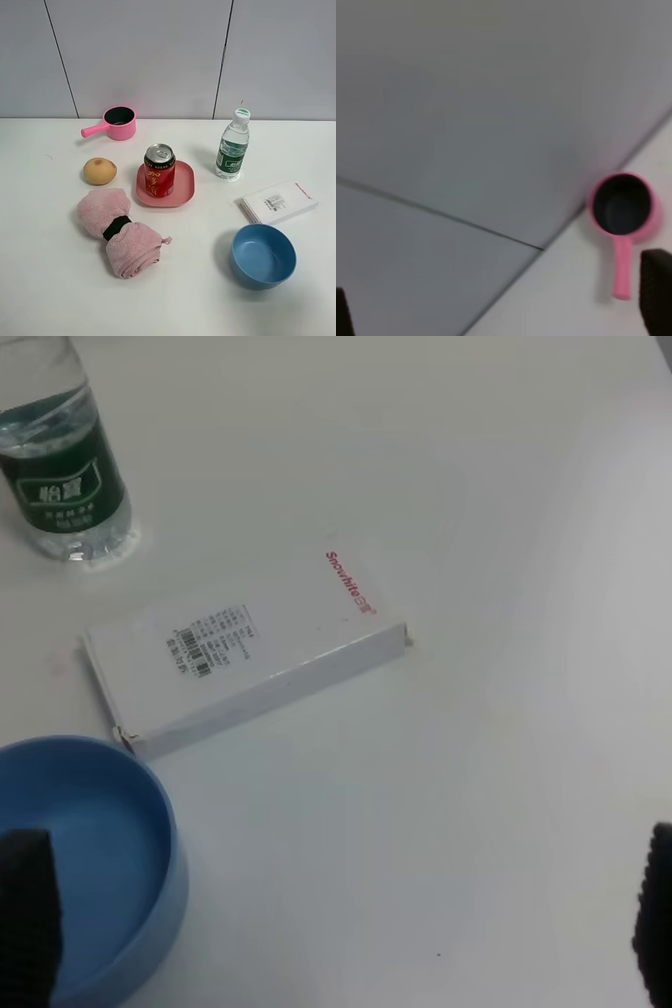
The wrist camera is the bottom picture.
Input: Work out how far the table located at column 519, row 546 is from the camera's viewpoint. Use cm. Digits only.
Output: 51.2
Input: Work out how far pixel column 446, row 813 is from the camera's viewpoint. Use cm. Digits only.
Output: 38.3
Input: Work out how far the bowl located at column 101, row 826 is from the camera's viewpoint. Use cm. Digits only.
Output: 38.6
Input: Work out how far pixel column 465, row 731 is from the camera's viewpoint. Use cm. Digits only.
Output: 41.6
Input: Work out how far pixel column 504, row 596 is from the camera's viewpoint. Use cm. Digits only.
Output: 48.4
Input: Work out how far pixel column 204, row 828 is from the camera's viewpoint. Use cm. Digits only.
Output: 39.1
